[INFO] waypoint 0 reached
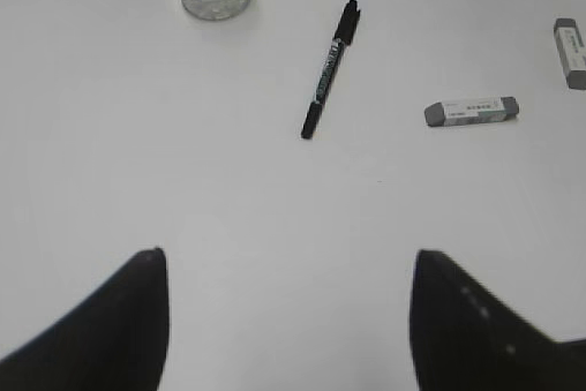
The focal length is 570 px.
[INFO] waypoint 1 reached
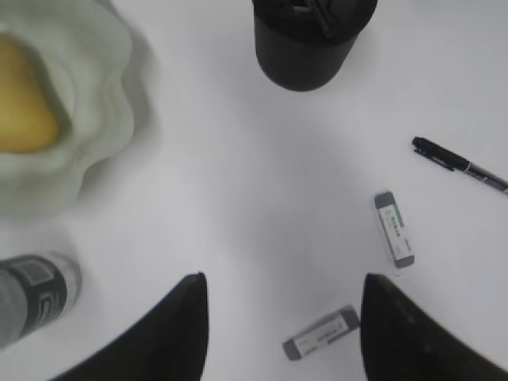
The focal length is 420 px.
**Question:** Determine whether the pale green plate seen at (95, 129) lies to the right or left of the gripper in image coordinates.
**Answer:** left

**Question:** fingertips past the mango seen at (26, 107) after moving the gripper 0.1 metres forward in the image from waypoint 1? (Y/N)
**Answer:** N

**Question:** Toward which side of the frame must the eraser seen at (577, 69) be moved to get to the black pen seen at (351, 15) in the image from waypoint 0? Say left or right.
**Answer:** left

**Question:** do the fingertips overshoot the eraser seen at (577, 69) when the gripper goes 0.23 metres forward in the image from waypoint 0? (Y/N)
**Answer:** N

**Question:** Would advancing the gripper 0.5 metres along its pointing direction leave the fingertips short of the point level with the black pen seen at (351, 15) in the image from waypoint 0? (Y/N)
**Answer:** N

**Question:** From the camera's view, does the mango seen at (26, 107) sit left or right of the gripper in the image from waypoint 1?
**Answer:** left

